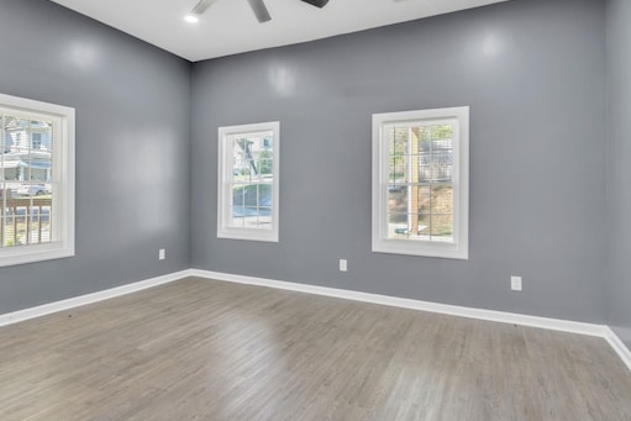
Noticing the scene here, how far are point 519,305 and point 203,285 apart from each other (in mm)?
3676

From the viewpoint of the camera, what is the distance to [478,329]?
362 centimetres

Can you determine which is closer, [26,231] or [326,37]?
[26,231]

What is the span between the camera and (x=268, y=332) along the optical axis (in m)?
3.38

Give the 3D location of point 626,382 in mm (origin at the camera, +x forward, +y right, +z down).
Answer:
(2668, 2080, 1147)

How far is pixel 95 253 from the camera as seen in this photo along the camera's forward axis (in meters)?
4.21

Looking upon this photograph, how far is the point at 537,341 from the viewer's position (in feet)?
11.0

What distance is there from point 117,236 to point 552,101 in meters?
4.92

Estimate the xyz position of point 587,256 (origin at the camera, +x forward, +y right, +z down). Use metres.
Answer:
(3.58, 2.47, 0.41)

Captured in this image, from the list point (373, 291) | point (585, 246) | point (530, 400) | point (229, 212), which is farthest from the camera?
point (229, 212)

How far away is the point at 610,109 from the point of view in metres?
3.38

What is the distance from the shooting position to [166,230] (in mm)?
5149

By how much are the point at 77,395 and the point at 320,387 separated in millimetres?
1510

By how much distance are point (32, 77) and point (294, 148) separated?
2885mm

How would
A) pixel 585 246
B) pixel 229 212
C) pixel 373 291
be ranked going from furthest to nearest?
pixel 229 212
pixel 373 291
pixel 585 246

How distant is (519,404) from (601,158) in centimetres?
242

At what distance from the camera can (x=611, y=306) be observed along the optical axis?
3.40 metres

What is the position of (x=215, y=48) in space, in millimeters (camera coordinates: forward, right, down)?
(4924, -1362, -2194)

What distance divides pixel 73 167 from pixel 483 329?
4503mm

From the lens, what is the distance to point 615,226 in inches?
130

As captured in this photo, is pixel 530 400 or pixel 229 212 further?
pixel 229 212

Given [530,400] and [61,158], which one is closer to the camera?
[530,400]

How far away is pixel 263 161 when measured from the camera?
201 inches
